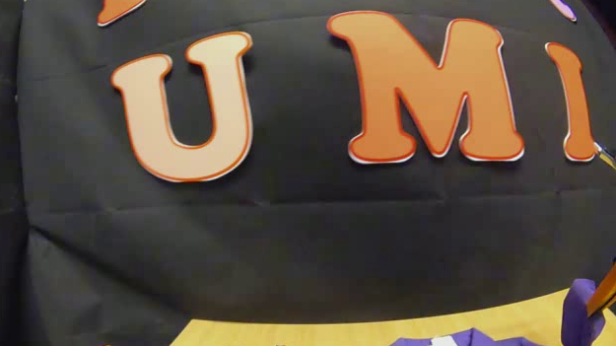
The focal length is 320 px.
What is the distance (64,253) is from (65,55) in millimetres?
615

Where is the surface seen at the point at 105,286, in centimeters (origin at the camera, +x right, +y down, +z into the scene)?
(-51.5, 33.9, 64.9)

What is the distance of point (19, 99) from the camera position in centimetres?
56.5

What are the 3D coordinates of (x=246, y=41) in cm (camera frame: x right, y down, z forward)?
(-9.9, -30.2, 58.3)

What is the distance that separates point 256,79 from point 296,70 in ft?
0.263

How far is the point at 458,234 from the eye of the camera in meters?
0.621

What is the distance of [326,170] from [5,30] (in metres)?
0.959

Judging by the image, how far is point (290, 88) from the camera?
0.578m

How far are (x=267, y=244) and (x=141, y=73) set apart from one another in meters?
0.509

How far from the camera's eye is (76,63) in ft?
1.923

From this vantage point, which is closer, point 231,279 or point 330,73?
point 330,73

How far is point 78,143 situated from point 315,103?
0.555m

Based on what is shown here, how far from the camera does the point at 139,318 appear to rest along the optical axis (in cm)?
66.0

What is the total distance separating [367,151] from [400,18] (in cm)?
32.0

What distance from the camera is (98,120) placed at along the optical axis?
1.986 feet

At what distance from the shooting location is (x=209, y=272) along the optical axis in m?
0.664

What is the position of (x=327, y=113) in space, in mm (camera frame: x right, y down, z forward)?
(42, -123, 581)

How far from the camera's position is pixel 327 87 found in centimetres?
56.2

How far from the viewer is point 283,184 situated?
0.623 m
